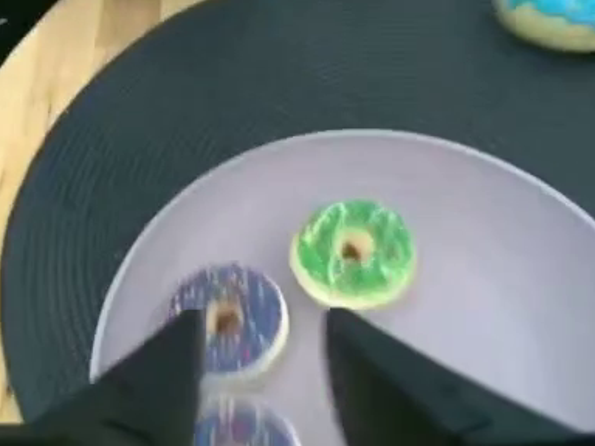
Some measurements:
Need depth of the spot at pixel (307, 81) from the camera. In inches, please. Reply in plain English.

11.1 in or so.

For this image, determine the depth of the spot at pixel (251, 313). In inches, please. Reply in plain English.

Approximately 7.3 in.

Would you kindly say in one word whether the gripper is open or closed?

Open

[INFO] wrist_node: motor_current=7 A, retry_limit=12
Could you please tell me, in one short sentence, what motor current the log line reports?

The log line reports a motor current of 7 A.

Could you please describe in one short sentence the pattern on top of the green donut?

The green topping has paler, whitish streaks across it.

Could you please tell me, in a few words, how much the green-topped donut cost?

Can't tell from the photo.

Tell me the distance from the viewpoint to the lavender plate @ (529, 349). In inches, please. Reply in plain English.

7.5 in or so.

